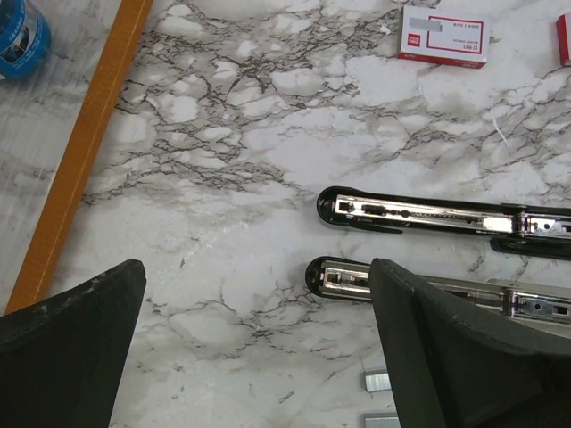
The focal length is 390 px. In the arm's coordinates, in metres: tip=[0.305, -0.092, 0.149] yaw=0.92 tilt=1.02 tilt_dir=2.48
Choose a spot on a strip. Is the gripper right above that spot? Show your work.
Strip: at (52, 231)
Where the gripper would land: (261, 272)
Gap right in the image ≈ -0.142 m
Gap up in the image ≈ 0.026 m
Image right, in the arm's axes = (cos(yaw), sin(yaw)) = (cos(0.92), sin(0.92)) = (0.606, 0.796)
Image up, in the arm's axes = (-sin(yaw), cos(yaw)) = (-0.796, 0.606)
Move = gap right · image right + gap up · image up = -0.142 · (0.606, 0.796) + 0.026 · (-0.796, 0.606) = (-0.107, -0.097) m
Target = tip + move = (0.305, -0.092) + (-0.107, -0.097) = (0.198, -0.189) m
Length of the move = √((-0.107)² + (-0.097)²) = 0.144 m
Lined up (within 0.02 m)? 0.144 ≥ 0.02, so no
